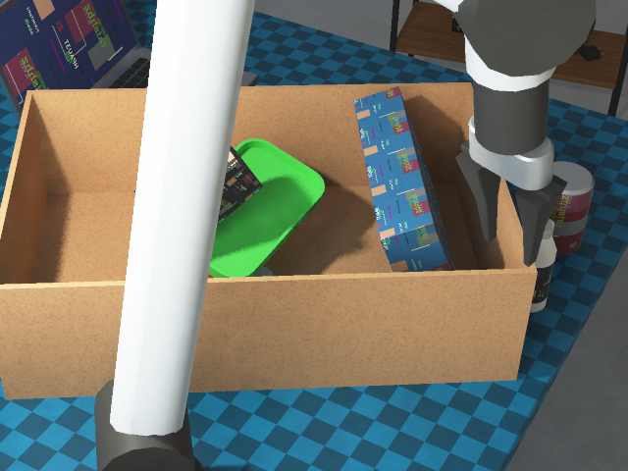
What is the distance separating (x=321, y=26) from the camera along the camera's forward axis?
3.67 meters

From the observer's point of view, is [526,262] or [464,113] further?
[464,113]

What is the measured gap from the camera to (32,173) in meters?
1.49

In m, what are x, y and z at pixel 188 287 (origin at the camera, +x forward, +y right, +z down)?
(0.970, -0.107, 0.045)

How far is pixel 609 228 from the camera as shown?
1.58 metres

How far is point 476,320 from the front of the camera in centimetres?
128.3

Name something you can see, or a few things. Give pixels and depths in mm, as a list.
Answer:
- box (401, 186): 1346 mm

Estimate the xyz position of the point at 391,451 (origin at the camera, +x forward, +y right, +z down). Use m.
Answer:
(1.260, 0.086, 0.241)

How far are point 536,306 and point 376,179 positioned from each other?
0.884 feet

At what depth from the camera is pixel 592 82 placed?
2870 mm

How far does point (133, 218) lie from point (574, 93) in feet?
8.67

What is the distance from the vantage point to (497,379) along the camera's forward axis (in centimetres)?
134.7

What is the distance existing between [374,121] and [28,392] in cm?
54.8

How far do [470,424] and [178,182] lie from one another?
1.822 ft

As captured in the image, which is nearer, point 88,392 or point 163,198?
point 163,198

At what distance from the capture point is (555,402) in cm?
240.8

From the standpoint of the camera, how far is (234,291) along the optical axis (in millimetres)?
1228
